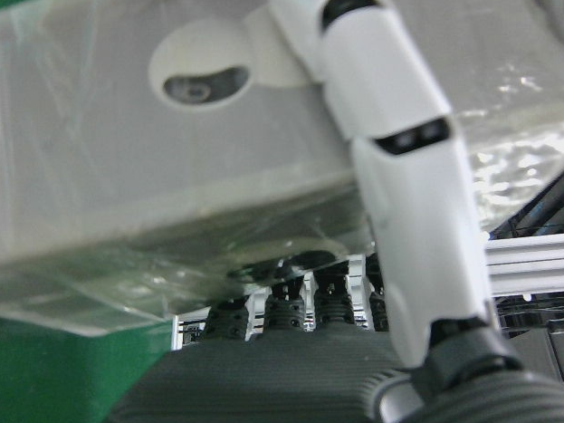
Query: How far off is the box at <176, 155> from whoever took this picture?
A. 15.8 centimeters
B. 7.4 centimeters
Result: A. 15.8 centimeters
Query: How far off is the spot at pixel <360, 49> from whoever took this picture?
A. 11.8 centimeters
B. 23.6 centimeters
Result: A. 11.8 centimeters
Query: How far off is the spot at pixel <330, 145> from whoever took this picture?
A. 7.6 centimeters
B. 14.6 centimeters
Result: B. 14.6 centimeters
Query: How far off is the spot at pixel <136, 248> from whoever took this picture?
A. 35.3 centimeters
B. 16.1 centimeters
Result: B. 16.1 centimeters
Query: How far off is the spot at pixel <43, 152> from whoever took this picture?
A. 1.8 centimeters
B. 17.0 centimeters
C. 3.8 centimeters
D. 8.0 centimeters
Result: B. 17.0 centimeters
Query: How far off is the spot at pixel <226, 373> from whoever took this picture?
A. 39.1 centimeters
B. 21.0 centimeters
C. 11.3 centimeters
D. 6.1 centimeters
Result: C. 11.3 centimeters
